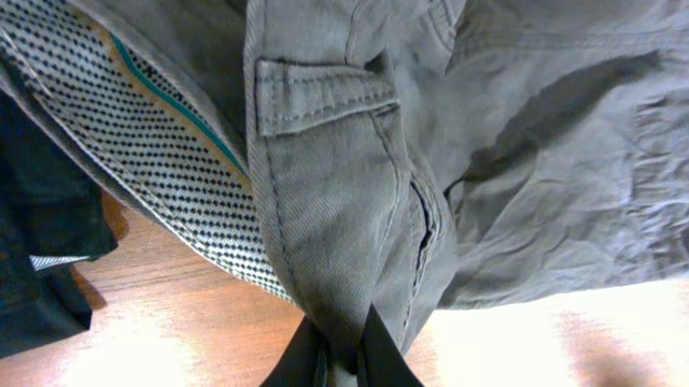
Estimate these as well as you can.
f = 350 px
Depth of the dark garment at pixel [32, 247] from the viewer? Approximately 9.6 inches
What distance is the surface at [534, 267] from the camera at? Approximately 13.0 inches
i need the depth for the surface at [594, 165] Approximately 12.5 inches
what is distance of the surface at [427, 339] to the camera Approximately 14.4 inches
